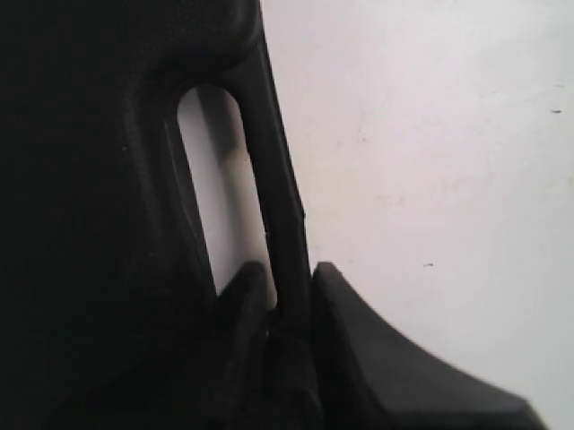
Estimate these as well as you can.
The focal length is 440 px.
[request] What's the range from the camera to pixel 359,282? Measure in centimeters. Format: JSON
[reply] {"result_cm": 20.2}
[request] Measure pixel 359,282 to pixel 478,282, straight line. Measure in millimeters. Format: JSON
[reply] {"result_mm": 56}
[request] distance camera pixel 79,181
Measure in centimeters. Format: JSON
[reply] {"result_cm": 12.8}
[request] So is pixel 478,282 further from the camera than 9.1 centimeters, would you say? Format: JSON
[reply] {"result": true}
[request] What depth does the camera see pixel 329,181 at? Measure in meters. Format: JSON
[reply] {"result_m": 0.193}
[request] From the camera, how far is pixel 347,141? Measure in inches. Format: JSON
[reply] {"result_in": 7.5}
